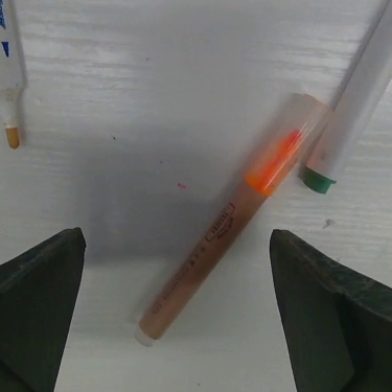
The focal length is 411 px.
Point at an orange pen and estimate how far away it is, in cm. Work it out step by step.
Position in the image: (205, 259)
Opposite edges: (139, 336), (319, 100)
Apparent size = √((319 - 139)² + (336 - 100)²) = 297 px
Actual size ≈ 12.3 cm
Depth = focal length · actual size / apparent size = 411 · 12.3 / 297 = 17.0 cm
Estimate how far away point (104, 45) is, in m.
0.142
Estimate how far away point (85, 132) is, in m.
0.151
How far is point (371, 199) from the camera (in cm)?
16.4
